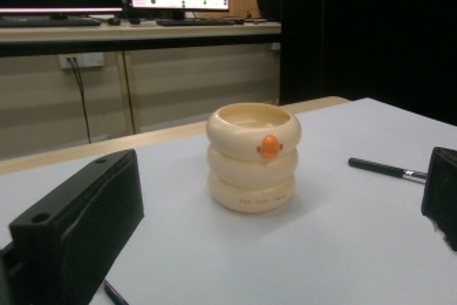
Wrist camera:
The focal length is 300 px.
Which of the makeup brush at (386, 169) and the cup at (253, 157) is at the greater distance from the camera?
the makeup brush
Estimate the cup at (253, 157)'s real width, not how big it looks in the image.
9.6 cm
